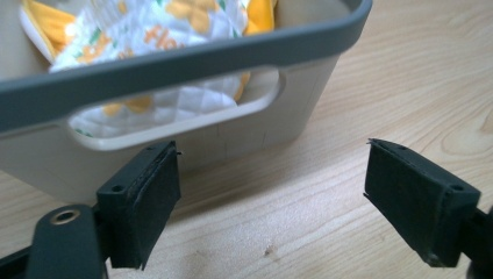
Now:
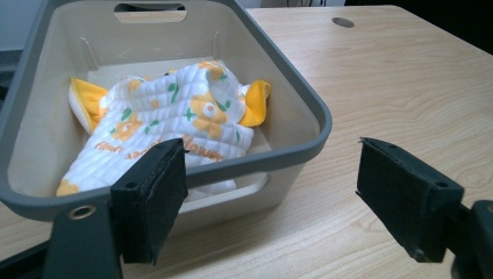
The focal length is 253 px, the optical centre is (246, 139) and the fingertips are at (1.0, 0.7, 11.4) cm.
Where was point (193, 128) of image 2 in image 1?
[167, 16]
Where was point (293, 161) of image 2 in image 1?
[319, 50]
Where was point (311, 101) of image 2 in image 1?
out of view
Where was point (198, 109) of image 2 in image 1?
out of view
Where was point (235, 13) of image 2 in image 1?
out of view
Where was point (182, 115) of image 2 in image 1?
[151, 2]
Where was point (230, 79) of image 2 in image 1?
out of view
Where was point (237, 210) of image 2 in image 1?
[243, 144]
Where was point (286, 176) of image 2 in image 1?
[307, 83]
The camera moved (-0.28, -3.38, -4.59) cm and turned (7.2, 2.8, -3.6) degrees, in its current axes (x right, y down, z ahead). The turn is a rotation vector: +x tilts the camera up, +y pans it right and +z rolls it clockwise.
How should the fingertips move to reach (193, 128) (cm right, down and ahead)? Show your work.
In image 1: (167, 16)
Lens distortion: small
Corrected for the turn = (167, 16) rotated by (-7.2, -2.8, 3.6) degrees = (164, 47)
Shift in y = 47 - 128 = -81 px
Pixels from centre = 47 - 139 = -92 px
Depth = (focal length * move down - pixels from centre * move ahead) / shift = (253 * (-3.38) - (-92) * (-4.59)) / (-81) = (-855.14 - 422.28) / (-81) = -1277.42 / (-81) = 15.8 cm
Right of the camera = (x - centre x) * depth / focal length = (193 - 246) * 15.8 / 253 = -3.3 cm
Down from the camera = (y - centre y) * depth / focal length = (128 - 139) * 15.8 / 253 = -0.7 cm
Offset = (right, down, depth) - fingertips = (-3.3, -0.7, 15.8) - (1.0, 0.7, 11.4) = (-4.3, -1.4, 4.4) cm
Would the fingertips close on that exact spot? no
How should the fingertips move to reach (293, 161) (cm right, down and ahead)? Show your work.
In image 1: (319, 50)
Lens distortion: small
Corrected for the turn = (319, 50) rotated by (-7.2, -2.8, 3.6) degrees = (308, 89)
Shift in y = 89 - 161 = -72 px
Pixels from centre = 89 - 139 = -50 px
Depth = (focal length * move down - pixels from centre * move ahead) / shift = (253 * (-3.38) - (-50) * (-4.59)) / (-72) = (-855.14 - 229.5) / (-72) = -1084.64 / (-72) = 15.1 cm
Right of the camera = (x - centre x) * depth / focal length = (293 - 246) * 15.1 / 253 = 2.8 cm
Down from the camera = (y - centre y) * depth / focal length = (161 - 139) * 15.1 / 253 = 1.3 cm
Offset = (right, down, depth) - fingertips = (2.8, 1.3, 15.1) - (1.0, 0.7, 11.4) = (1.8, 0.6, 3.7) cm
Would the fingertips close on that exact spot? no
